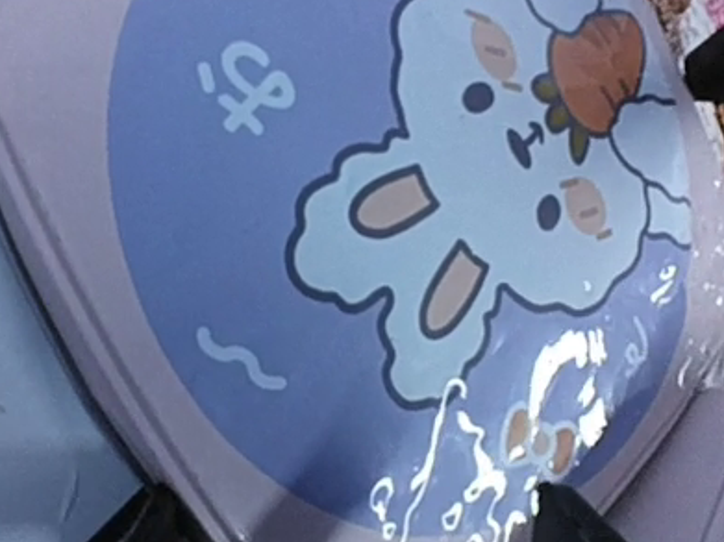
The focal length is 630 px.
<question>Compare the depth of the spot at pixel <706, 296> and the spot at pixel <434, 280>. Which is farther?</question>
<answer>The spot at pixel <706, 296></answer>
<question>Distance of the spot at pixel <265, 98> from the lens (millimetres)?</question>
<answer>104 mm</answer>
<question>Estimate the real-world distance between the spot at pixel <706, 296> and the lid at <380, 172>. Answer in millimetres.</question>
<answer>122 mm</answer>
<question>Estimate the true distance between the spot at pixel <434, 280> and the spot at pixel <658, 106>. Answer in millimetres.</question>
<answer>102 mm</answer>
<question>Compare the spot at pixel <349, 498> with the spot at pixel <474, 47>: which one is closer to the camera?</question>
<answer>The spot at pixel <349, 498></answer>
<question>How much distance separates the camera from the lid at <380, 172> (millimetres)?</question>
<answer>115 mm</answer>
<question>Does the camera see the spot at pixel <658, 106> from a shorter distance than the spot at pixel <267, 198>?</question>
<answer>No</answer>
<question>how far apart the spot at pixel <474, 47> and the spot at pixel <267, 198>
Answer in millimetres.</question>
<answer>62 mm</answer>
